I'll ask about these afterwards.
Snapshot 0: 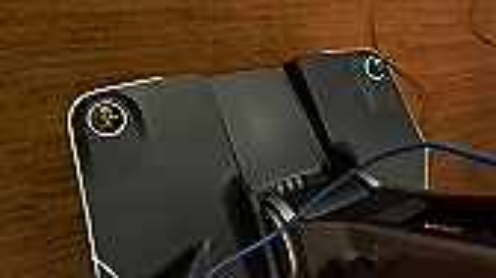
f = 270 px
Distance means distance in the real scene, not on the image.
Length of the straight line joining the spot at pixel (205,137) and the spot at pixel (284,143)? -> 15.9 centimetres
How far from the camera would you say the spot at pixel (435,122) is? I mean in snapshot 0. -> 87.8 centimetres
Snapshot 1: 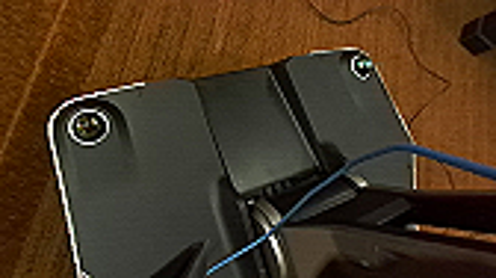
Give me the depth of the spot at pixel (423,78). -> 117.0 centimetres
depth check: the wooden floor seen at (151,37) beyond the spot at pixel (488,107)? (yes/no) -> No
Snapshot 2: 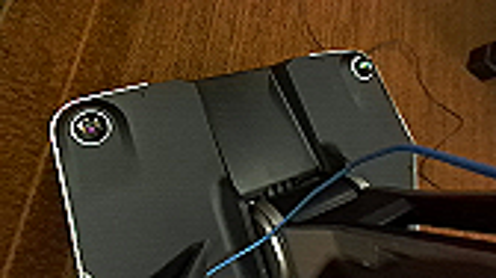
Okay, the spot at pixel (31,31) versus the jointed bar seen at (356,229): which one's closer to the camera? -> The jointed bar seen at (356,229)
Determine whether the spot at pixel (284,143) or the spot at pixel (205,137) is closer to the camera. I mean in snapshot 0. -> The spot at pixel (205,137)
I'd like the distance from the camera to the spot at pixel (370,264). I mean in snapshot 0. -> 24.6 centimetres
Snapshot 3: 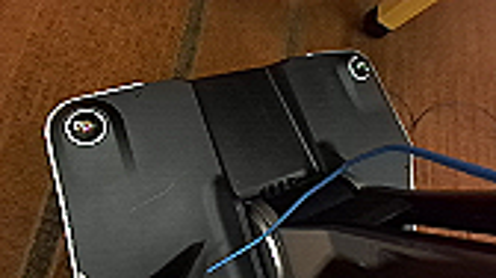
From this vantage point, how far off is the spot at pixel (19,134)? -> 53.5 centimetres
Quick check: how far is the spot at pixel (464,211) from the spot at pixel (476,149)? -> 104.5 centimetres
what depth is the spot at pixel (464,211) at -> 23.8 centimetres
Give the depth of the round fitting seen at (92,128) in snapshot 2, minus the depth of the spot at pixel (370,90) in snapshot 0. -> -18.2 centimetres
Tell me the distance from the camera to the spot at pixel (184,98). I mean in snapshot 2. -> 46.4 centimetres
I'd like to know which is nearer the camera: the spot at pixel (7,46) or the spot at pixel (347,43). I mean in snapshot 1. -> The spot at pixel (7,46)
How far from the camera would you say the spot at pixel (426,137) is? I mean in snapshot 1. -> 109.7 centimetres
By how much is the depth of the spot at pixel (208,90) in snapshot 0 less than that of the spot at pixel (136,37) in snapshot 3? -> 24.7 centimetres
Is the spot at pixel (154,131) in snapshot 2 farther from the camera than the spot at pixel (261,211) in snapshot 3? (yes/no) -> Yes
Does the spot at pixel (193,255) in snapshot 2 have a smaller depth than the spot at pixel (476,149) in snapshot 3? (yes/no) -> Yes
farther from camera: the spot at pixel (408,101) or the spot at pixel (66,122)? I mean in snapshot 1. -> The spot at pixel (408,101)
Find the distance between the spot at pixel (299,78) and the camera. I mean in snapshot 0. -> 55.5 centimetres
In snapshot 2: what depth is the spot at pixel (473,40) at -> 118.6 centimetres
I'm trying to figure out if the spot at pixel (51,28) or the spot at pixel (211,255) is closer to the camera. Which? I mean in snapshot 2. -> The spot at pixel (211,255)
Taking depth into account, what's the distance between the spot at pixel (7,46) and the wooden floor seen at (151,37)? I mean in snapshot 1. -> 32.9 centimetres
